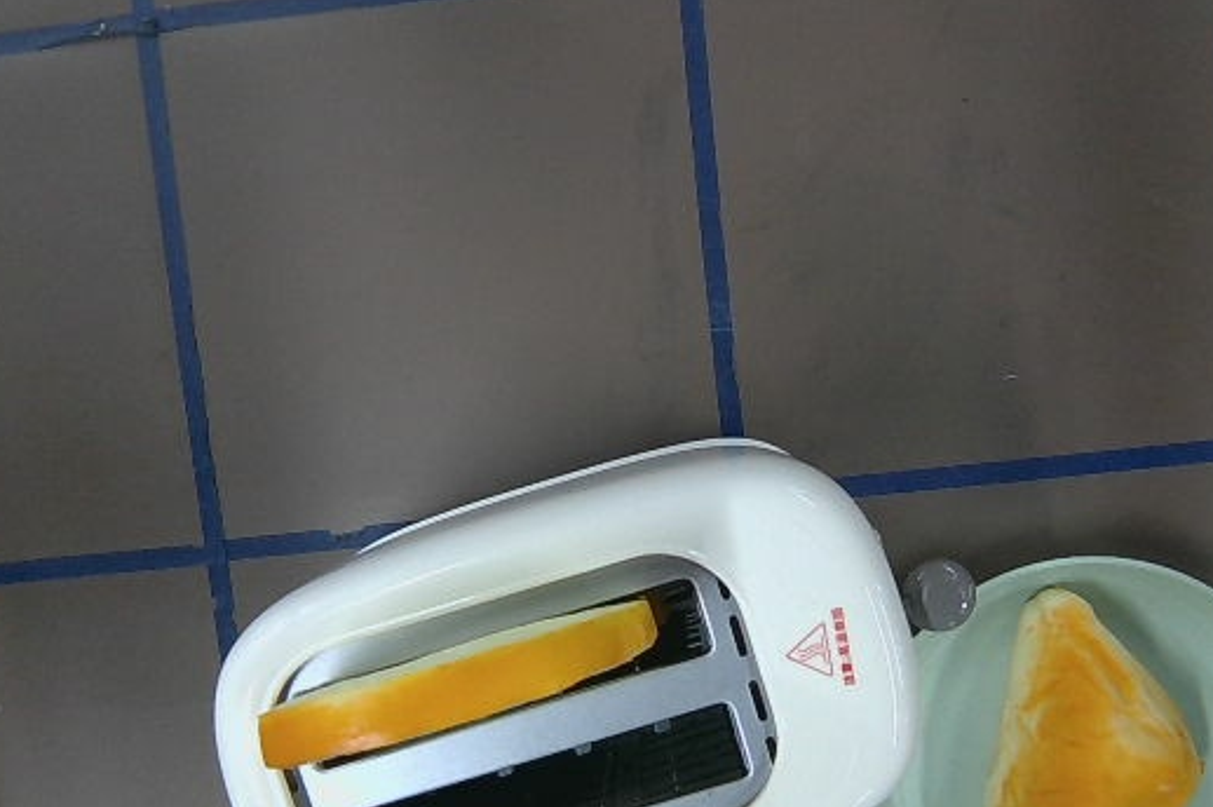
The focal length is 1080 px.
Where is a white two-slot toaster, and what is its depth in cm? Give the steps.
Position in the image: (756, 733)
Edges: (230, 801), (897, 598)
Span in the image = sqrt((897 - 230)^2 + (801 - 598)^2) = 697 px
Real span ≈ 22.0 cm
Distance from the camera = focal length * real span / span in the image = 1080 * 22.0 / 697 = 34.1 cm
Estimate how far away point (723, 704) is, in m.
0.342
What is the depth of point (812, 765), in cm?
34.1
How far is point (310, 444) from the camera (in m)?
0.501
